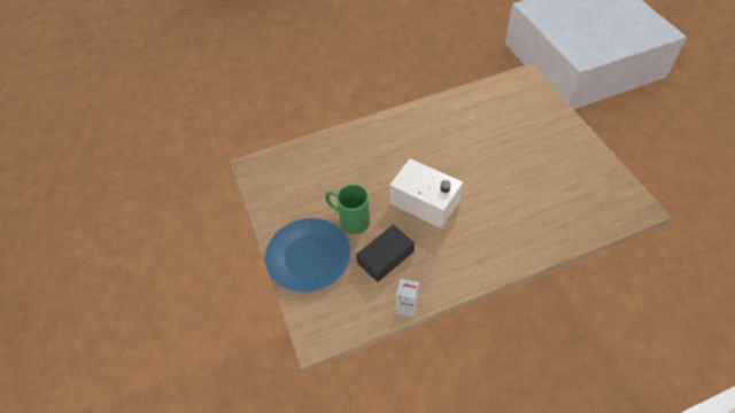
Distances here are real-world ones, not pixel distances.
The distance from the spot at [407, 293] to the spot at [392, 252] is 12.5 cm.
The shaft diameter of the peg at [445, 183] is 2.3 cm.
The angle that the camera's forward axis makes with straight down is 36°.
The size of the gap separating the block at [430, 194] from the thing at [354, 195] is 5.8 cm.
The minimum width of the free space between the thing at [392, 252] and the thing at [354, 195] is 4.8 cm.
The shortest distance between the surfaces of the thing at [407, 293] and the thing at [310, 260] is 12.5 cm.
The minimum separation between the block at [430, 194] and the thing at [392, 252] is 6.6 cm.
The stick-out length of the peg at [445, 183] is 1.9 cm.
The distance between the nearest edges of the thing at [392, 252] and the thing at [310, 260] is 1.4 cm.
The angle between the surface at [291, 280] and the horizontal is 15°.
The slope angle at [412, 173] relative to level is 0°.
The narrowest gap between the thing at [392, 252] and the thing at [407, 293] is 5.6 cm.
